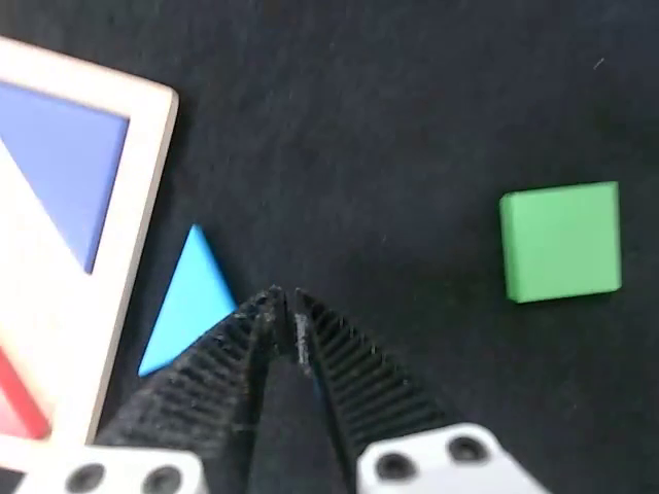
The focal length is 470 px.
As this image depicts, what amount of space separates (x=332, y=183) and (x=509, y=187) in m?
0.06

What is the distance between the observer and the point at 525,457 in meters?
0.16

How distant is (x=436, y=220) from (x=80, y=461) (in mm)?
120

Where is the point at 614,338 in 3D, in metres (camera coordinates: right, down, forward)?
(0.101, 0.034, 0.164)

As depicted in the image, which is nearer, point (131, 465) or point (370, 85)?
point (131, 465)

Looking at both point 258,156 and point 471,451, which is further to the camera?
point 258,156

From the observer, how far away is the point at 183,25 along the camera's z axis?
0.15m

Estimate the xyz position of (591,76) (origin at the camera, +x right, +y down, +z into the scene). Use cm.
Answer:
(9.1, -5.6, 16.0)

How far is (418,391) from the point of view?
0.09 m

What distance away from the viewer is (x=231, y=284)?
0.498ft

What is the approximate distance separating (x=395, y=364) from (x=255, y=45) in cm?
10.8

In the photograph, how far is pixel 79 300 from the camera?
0.474ft

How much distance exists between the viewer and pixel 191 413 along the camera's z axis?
0.09 meters

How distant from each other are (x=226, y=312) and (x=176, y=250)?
2.6 centimetres

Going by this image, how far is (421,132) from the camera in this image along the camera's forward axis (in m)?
0.15

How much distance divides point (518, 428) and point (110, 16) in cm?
19.0

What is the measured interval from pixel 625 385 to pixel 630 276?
39mm

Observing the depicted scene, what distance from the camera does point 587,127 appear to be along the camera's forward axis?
0.16 metres

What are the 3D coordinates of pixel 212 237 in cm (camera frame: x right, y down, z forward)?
(-3.6, -0.1, 15.1)

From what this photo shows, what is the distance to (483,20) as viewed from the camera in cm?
15.6

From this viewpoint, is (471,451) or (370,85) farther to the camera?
(370,85)
